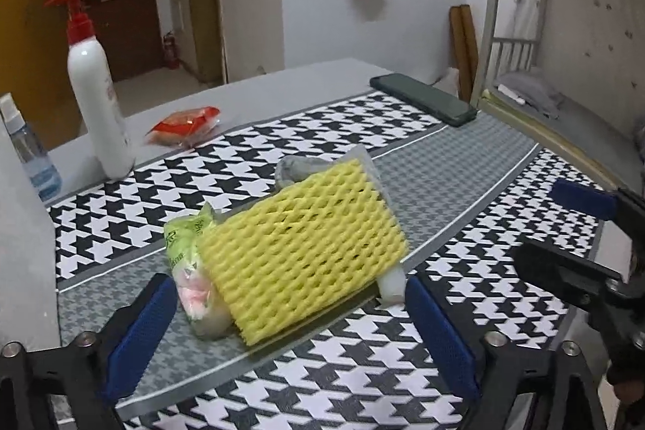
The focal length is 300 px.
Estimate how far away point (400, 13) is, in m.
1.46
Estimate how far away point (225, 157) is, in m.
0.30
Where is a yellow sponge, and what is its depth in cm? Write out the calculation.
Position in the image: (307, 246)
Endpoints: (274, 195), (333, 304)
Size in pixels = sqrt((333 - 274)^2 + (304 - 195)^2) = 124 px
Physical size: about 6.8 cm
Distance from the camera = focal length * physical size / size in pixels = 300 * 6.8 / 124 = 16.5 cm
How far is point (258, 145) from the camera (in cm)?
32.0
